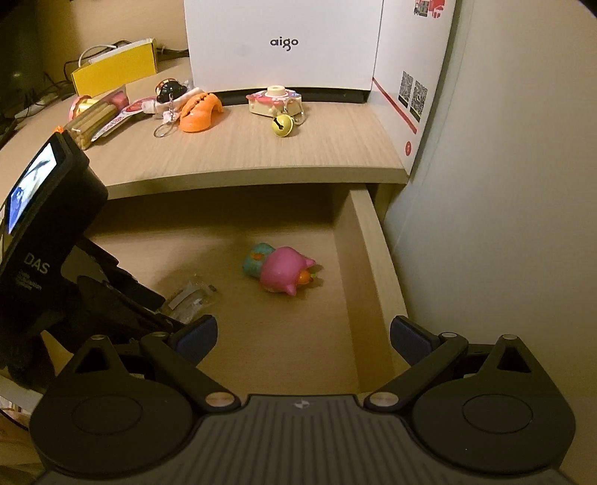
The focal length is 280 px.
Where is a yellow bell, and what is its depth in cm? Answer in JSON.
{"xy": [282, 125], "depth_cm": 23.4}
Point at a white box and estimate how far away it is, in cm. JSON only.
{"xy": [283, 44], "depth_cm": 23.9}
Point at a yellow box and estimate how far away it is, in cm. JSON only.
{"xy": [113, 67], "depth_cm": 37.0}
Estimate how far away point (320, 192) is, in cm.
37.9
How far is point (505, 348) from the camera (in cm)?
6.9
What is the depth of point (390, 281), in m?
0.19
